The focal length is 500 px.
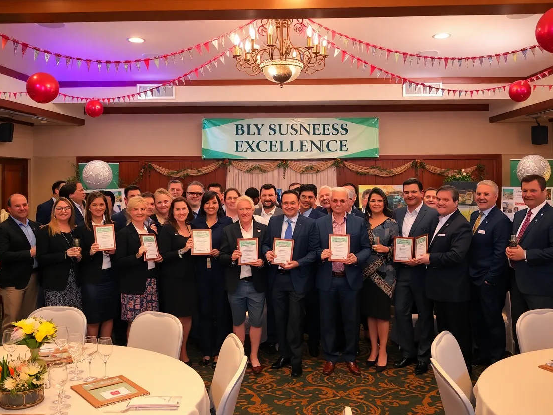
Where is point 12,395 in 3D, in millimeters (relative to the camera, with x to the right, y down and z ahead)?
(-1180, 841, 2236)

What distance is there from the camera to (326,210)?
6.03 m

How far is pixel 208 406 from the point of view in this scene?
2586 millimetres

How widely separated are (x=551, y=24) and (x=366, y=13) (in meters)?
1.55

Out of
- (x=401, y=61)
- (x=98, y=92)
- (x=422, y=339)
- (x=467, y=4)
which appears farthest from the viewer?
(x=98, y=92)

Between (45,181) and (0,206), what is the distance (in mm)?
1151

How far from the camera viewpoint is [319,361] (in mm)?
5137

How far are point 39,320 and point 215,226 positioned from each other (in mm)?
2562

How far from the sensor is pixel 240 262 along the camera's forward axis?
4589 mm

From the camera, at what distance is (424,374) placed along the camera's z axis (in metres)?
4.72

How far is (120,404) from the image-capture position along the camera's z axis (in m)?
2.29

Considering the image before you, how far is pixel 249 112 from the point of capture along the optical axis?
1027cm

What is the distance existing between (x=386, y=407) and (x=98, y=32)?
5707 millimetres

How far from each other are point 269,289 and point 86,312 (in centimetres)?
172

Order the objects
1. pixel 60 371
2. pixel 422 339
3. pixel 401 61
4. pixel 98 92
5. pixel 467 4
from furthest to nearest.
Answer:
pixel 98 92, pixel 401 61, pixel 422 339, pixel 467 4, pixel 60 371

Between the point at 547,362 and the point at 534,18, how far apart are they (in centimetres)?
462

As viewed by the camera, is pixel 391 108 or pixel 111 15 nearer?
pixel 111 15

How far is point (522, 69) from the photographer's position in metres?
8.34

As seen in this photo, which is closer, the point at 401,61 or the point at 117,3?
the point at 117,3

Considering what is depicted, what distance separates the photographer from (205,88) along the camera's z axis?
9.29 meters

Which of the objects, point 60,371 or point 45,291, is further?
point 45,291

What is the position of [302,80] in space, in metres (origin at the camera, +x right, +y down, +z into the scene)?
(0.49, -2.35, 9.21)

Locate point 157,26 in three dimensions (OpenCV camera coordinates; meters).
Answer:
(-1.50, -2.28, 6.30)
